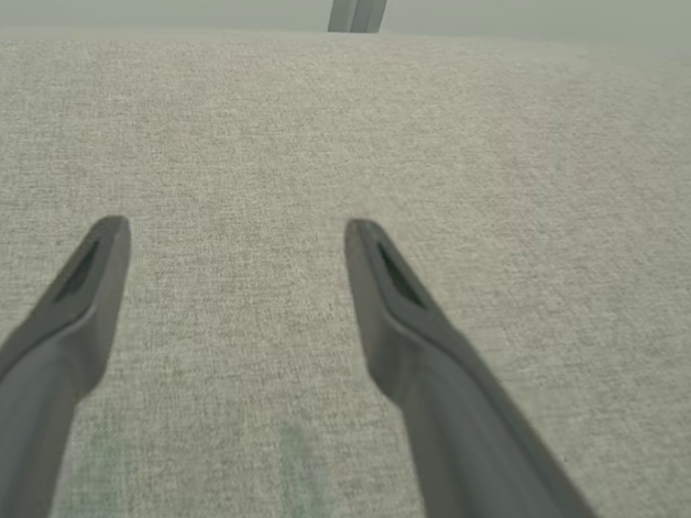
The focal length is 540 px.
Question: depth check: the spot at <168, 357> vs the spot at <566, 103>, which is farther
Answer: The spot at <566, 103>

Question: I'm checking: the spot at <198, 332> further than 0.21 m from the camera? Return a boolean.
Answer: False

Question: what's the real distance the spot at <198, 332> to the spot at <483, 298>
Answer in m.
Answer: About 0.096 m

Question: the spot at <623, 267> vs the spot at <275, 492>, which is further away
Answer: The spot at <623, 267>

Question: Which of these is closer to the viewer: the spot at <483, 298> or the spot at <112, 41>?
Answer: The spot at <483, 298>

Question: Measure the straight-line distance from the spot at <566, 103> to the spot at <112, 41>. Answer in m.
Answer: About 0.261 m

Question: Now find how far the spot at <623, 267> is from the spot at <275, 492>. Answer in m.
Answer: About 0.157 m

